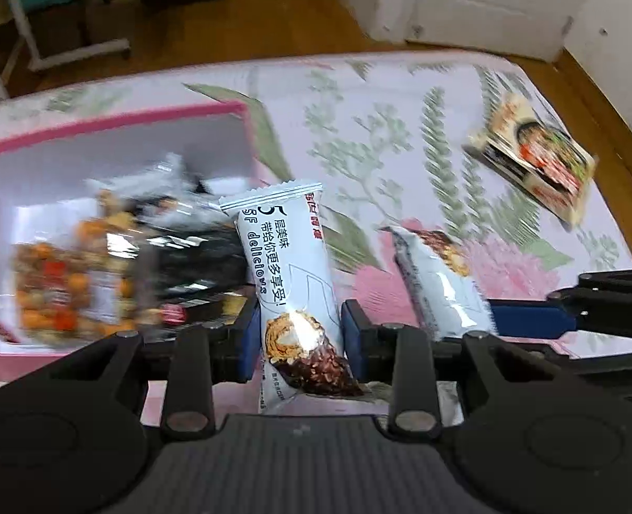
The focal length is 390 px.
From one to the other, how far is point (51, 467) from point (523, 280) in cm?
44.1

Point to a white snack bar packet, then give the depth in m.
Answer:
(289,271), 0.157 m

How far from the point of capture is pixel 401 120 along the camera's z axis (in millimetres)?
470

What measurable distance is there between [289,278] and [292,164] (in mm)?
285

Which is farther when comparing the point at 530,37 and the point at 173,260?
the point at 530,37

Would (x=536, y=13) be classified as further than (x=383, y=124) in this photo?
Yes

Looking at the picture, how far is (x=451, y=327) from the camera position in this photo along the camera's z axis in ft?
0.510

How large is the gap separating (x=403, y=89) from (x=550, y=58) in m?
1.572

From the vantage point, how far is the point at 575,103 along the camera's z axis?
1378 mm

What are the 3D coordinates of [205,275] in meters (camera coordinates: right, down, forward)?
(-0.091, 0.016, 0.313)

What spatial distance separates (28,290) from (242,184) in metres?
0.240

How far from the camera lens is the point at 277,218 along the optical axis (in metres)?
0.163

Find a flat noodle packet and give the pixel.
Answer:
(533, 156)

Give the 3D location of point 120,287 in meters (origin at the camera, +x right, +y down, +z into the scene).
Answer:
(-0.146, 0.025, 0.267)

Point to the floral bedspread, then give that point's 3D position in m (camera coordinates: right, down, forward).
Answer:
(371, 114), at (0.072, -0.179, 0.469)

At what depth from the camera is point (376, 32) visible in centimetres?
126.4

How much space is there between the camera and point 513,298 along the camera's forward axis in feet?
1.267

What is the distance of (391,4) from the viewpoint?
1.156m

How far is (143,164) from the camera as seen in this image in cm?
35.1

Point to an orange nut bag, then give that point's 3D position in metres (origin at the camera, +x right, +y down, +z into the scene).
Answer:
(59, 287), at (-0.205, 0.029, 0.265)

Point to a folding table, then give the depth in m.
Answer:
(24, 23), 0.817 m

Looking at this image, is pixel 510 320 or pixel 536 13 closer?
pixel 510 320

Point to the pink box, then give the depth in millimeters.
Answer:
(111,125), 297 millimeters
